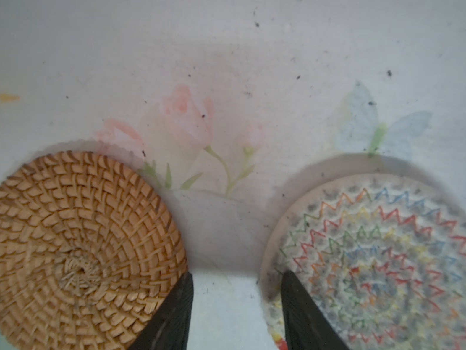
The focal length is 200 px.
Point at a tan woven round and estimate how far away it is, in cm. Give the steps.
Location: (78, 252)
Endpoints: (7, 340), (137, 173)
Size in pixels = sqrt((137 - 7)^2 + (340 - 173)^2) = 212 px
Physical size ≈ 10.9 cm
Depth = focal length * physical size / size in pixels = 200 * 10.9 / 212 = 10.3 cm
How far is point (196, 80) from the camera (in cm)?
9.7
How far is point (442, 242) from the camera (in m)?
0.095
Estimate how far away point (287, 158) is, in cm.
9.8
